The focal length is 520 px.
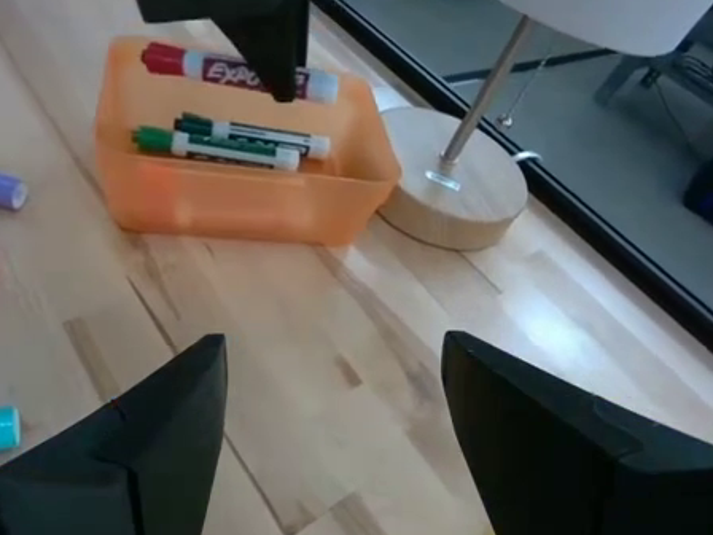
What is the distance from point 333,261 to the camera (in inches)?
14.07

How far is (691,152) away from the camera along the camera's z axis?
2868 millimetres

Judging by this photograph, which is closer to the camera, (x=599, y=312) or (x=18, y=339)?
(x=18, y=339)

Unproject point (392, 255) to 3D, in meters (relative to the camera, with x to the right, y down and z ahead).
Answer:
(0.025, -0.009, 0.382)

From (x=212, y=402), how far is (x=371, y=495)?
0.20 m

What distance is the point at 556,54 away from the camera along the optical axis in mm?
3153

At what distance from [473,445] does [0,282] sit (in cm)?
27.3

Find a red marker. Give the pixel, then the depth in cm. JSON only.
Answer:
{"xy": [228, 69], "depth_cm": 28.8}

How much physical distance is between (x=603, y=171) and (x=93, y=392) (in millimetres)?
2554

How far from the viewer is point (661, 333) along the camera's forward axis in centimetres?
42.7

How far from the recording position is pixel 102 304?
27.6 cm

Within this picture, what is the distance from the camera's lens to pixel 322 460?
0.870ft

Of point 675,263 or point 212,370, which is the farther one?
point 675,263

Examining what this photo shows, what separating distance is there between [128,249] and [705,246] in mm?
2536

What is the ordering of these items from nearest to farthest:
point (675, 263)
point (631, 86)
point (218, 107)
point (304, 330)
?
point (304, 330) → point (218, 107) → point (675, 263) → point (631, 86)

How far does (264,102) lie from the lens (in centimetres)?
39.3

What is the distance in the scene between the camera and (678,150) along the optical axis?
283.6 cm

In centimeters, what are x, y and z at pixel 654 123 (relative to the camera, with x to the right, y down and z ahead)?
(158.6, -77.2, 295.8)
